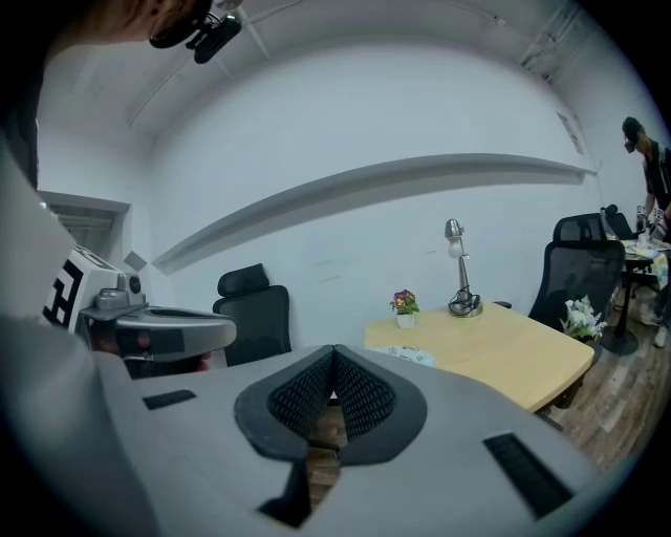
Comparing the point at column 432, row 313 and the point at column 271, row 254, the smaller distance from the camera belongs to the point at column 432, row 313.
Comparing the point at column 341, row 221 and the point at column 464, row 348, the smaller distance from the camera belongs to the point at column 464, row 348.
Straight-line distance, the point at column 342, row 342 to the point at column 318, row 228: 28.6 inches.
The point at column 306, row 131 has a depth from the camera of 28.8 inches.
The distance from the point at column 271, row 254 to the point at column 306, row 131 is 30.5 inches.
The point at column 342, row 342 appears at a camera distance of 37.3 inches.
Measured in 3D, the distance from the point at column 432, row 313 to the point at column 464, row 348 is 12.5 inches.
The picture puts the point at column 318, row 228 at a depth of 36.4 inches.
